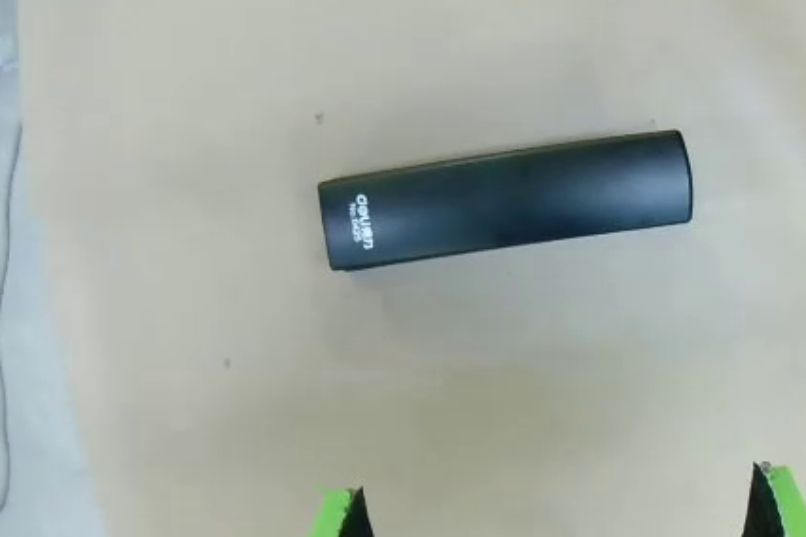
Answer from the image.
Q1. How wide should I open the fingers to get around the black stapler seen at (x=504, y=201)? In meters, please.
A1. Around 0.027 m across.

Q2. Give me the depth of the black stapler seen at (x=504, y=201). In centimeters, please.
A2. Roughly 19.4 cm from the viewpoint.

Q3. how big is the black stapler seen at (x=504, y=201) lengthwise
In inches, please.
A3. Roughly 4.4 in at its longest.

